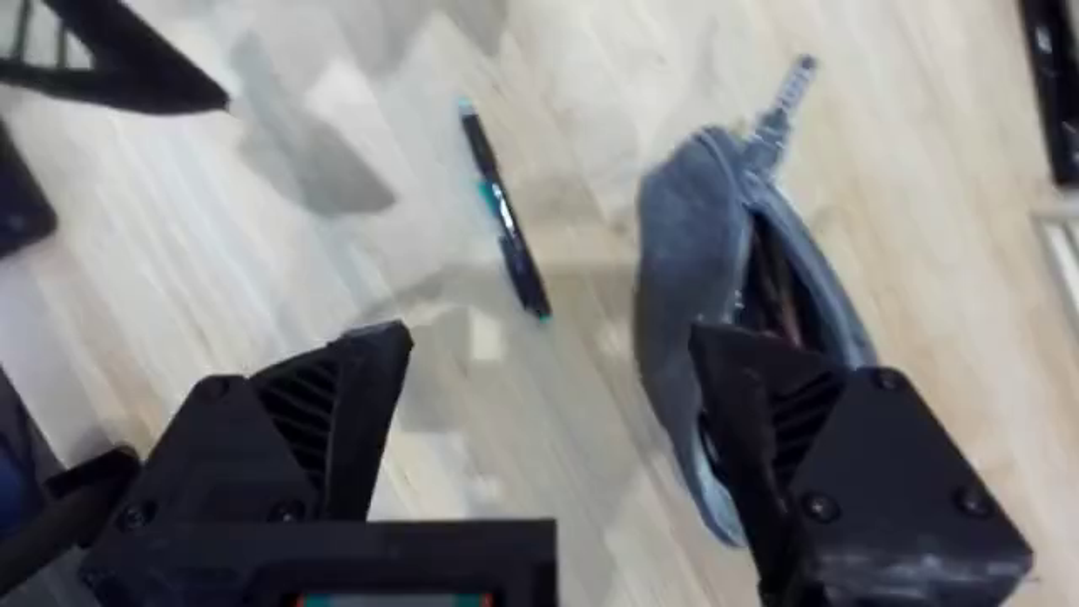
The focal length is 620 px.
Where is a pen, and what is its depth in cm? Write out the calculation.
Location: (523, 268)
Endpoints: (460, 102), (541, 319)
Size in pixels = √((541 − 460)² + (319 − 102)²) = 232 px
Real size ≈ 14.0 cm
Distance = focal length × real size / size in pixels = 620 × 14.0 / 232 = 37.4 cm
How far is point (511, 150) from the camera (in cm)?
37.6
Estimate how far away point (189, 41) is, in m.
0.36
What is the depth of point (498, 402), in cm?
38.6
